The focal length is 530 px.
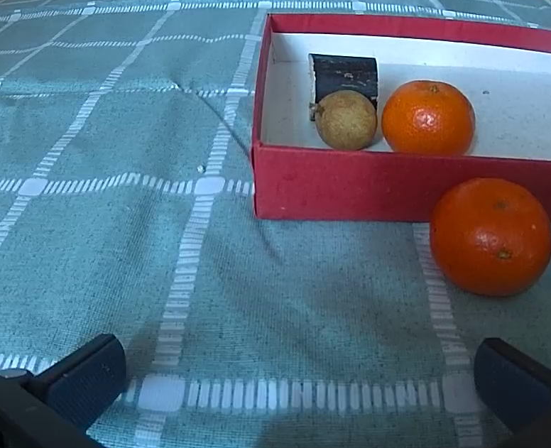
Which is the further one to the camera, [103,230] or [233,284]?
[103,230]

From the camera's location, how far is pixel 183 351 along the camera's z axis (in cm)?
15.9

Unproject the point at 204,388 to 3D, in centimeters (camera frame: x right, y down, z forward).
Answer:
(-2.1, 4.8, 14.8)

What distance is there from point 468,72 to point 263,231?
21.7 cm

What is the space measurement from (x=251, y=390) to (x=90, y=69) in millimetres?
281

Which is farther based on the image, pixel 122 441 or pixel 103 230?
pixel 103 230

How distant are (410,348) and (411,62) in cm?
24.3

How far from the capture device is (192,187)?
0.230m

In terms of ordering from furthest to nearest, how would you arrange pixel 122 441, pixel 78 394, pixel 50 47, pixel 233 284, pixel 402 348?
pixel 50 47 → pixel 233 284 → pixel 402 348 → pixel 122 441 → pixel 78 394

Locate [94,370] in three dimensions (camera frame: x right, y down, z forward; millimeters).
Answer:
(-45, 36, 121)

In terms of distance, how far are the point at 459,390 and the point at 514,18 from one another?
0.474 m

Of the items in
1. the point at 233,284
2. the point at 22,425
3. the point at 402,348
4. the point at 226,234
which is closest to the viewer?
the point at 22,425

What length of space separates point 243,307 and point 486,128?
181 mm

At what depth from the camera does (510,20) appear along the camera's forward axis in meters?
0.457

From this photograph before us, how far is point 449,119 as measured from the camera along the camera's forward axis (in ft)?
0.722

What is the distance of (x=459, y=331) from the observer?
0.164m

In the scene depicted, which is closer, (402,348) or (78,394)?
(78,394)

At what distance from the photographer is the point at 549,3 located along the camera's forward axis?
1.833 ft

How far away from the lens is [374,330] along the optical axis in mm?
165

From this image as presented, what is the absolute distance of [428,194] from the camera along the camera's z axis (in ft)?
0.644

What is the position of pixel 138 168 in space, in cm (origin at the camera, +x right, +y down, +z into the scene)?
(-6.4, -2.6, 24.1)

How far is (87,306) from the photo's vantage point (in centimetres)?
17.3

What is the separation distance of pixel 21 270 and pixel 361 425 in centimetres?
13.6
